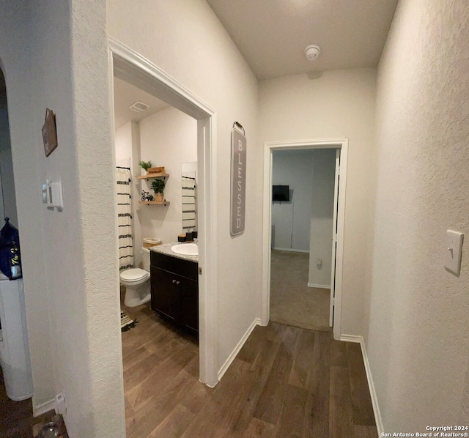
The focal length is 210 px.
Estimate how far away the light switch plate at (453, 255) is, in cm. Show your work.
Edges: (455, 230), (451, 273)
Actual span: about 12.4 cm
Span in the image = sqrt((455 - 451)^2 + (273 - 230)^2) = 43 px
Depth = focal length * actual span / span in the image = 210 * 12.4 / 43 = 60.6 cm
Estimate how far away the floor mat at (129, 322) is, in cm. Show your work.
Edges: (122, 310), (122, 332)
Actual span: about 24.8 cm
Span in the image = 332 - 310 = 22 px
Depth = focal length * actual span / span in the image = 210 * 24.8 / 22 = 236.7 cm
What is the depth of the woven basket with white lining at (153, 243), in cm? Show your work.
Edges: (143, 242), (161, 242)
Actual span: about 27.9 cm
Span in the image = 161 - 143 = 18 px
Depth = focal length * actual span / span in the image = 210 * 27.9 / 18 = 325.5 cm
